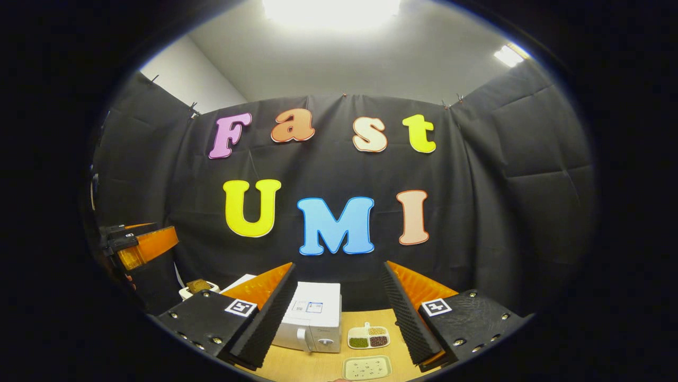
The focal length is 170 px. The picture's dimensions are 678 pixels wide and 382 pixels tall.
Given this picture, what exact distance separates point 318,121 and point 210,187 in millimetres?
701

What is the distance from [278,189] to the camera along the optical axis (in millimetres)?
736

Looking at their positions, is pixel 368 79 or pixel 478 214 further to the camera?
pixel 368 79

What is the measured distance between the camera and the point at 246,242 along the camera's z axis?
2.266 ft

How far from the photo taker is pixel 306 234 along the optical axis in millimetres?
733

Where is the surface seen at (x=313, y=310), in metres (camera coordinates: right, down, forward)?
(-0.078, 0.395, 0.386)

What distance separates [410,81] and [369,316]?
8.688 ft

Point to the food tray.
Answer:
(368, 338)

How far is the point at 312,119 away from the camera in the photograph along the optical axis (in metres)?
0.804

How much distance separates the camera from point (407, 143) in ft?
2.729

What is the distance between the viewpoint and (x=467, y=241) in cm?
66.6

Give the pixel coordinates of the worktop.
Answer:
(318, 365)

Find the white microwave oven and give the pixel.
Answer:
(312, 323)

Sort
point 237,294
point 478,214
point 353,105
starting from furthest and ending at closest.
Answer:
point 353,105 → point 478,214 → point 237,294

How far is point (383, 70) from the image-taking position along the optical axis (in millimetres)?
1486

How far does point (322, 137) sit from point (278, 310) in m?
0.830

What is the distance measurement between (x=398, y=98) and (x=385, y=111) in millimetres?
190

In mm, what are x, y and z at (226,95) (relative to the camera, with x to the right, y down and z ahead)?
(-1479, -1465, 1450)

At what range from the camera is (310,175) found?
2.526 ft

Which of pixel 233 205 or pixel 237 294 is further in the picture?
pixel 233 205
